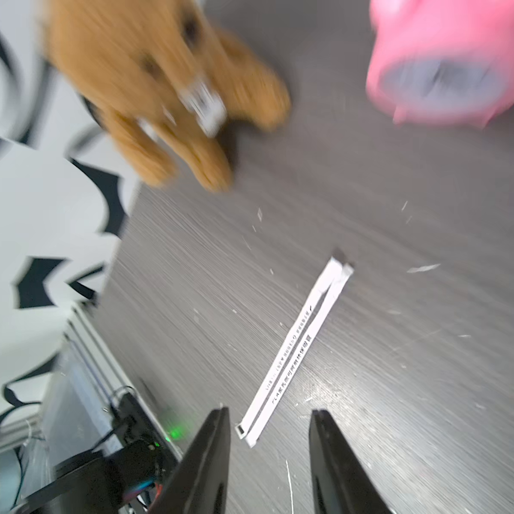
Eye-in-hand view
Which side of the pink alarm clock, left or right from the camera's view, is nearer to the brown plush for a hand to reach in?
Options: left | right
left
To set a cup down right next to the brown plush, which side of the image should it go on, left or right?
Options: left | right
left
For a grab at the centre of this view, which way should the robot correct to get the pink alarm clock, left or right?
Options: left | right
right
